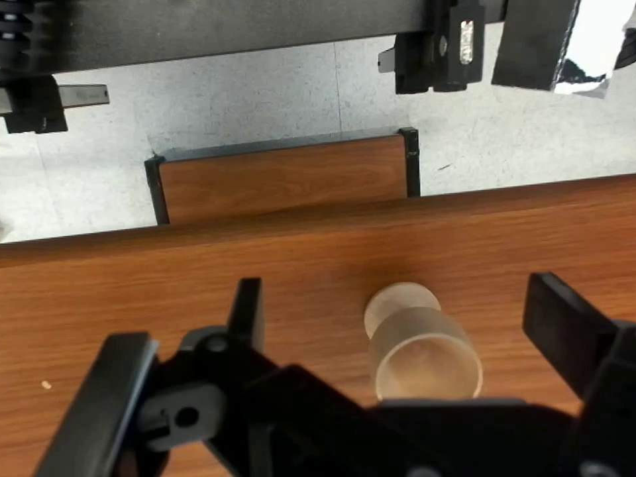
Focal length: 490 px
[INFO] the cup at x=420, y=341 camera depth (m): 0.205
[INFO] the spot at x=43, y=390 camera depth (m): 0.280
[INFO] the spot at x=499, y=125 camera depth (m): 0.988
[INFO] the spot at x=96, y=268 camera depth (m): 0.256
[INFO] the spot at x=20, y=311 camera depth (m): 0.264
[INFO] the spot at x=226, y=237 camera depth (m): 0.253
[INFO] the spot at x=43, y=390–the cup at x=420, y=341 distance (m): 0.220
